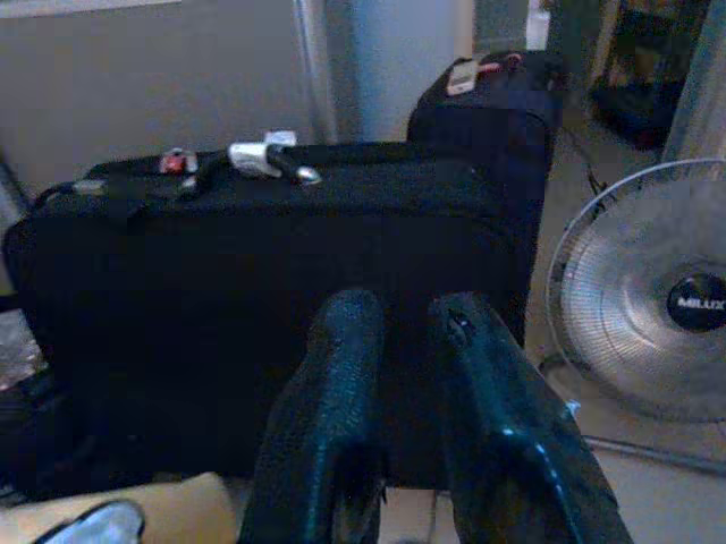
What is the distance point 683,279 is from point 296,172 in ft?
2.03

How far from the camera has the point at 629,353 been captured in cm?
76.4

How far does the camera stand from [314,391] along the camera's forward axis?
6.6cm

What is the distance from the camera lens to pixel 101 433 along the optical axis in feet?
2.48

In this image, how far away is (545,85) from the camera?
2.465 feet

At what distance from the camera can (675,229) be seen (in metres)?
0.73

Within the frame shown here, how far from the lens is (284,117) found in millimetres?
764

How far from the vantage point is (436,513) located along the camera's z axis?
75.6cm

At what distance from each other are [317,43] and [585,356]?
67.5cm

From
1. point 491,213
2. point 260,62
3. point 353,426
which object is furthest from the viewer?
point 260,62

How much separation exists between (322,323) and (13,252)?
671 millimetres

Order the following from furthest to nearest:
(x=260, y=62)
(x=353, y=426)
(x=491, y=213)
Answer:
(x=260, y=62)
(x=491, y=213)
(x=353, y=426)

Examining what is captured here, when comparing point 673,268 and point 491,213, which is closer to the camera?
point 491,213

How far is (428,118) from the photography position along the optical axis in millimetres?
750

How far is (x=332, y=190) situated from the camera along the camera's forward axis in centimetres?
55.6

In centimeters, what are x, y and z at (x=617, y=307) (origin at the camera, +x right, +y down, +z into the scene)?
(41.6, 6.1, 76.4)

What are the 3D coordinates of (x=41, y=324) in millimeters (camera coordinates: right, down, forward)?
(-454, 75, 641)

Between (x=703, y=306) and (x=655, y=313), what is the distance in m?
0.07

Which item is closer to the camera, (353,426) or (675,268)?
(353,426)

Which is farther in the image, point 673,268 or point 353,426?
point 673,268

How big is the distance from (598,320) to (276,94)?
25.47 inches

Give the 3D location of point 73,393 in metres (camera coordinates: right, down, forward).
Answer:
(-0.454, 0.190, 0.711)
